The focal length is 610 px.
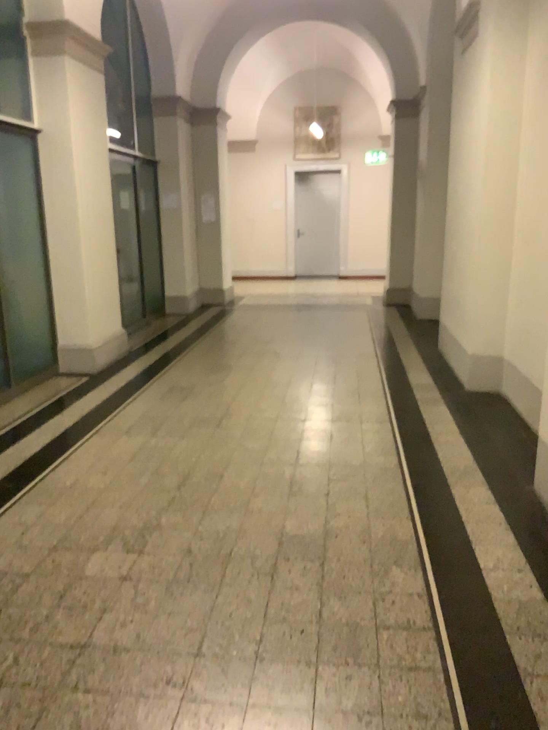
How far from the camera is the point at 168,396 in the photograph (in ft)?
16.1

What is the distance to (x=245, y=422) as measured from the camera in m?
4.30

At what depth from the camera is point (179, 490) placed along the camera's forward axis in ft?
10.7

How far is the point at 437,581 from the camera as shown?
7.91 feet

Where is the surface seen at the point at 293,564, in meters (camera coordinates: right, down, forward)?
(0.09, 0.87, 2.57)

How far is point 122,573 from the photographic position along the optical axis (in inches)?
99.2

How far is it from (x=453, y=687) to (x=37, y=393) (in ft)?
13.0

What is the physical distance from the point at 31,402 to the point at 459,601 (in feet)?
11.8

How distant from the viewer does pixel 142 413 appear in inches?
178

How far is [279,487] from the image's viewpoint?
3291 millimetres

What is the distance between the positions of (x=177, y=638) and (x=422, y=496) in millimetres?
1544

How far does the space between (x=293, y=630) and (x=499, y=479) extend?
5.41ft

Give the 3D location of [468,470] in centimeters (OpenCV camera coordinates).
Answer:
(110, 64, 344)

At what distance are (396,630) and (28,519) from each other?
72.1 inches

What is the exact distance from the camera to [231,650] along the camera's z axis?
206 centimetres

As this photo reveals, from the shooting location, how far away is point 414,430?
4.09 m

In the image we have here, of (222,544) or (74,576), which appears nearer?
(74,576)

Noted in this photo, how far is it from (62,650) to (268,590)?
77cm

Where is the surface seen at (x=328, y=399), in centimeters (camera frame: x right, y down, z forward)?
(43, 33, 475)
